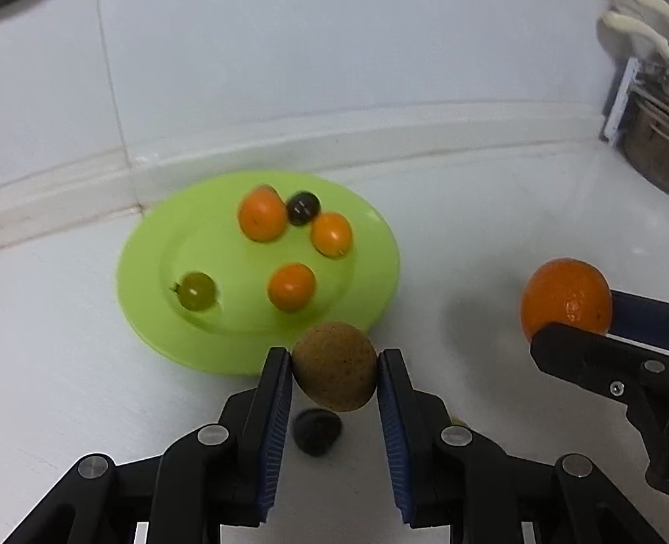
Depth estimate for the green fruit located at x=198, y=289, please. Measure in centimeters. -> 26
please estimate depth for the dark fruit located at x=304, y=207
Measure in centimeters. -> 33
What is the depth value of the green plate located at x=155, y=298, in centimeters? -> 27
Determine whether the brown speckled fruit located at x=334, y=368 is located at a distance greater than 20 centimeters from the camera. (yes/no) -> No.
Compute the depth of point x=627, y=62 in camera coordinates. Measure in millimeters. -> 446
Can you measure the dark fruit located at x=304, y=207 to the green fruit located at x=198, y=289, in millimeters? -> 116
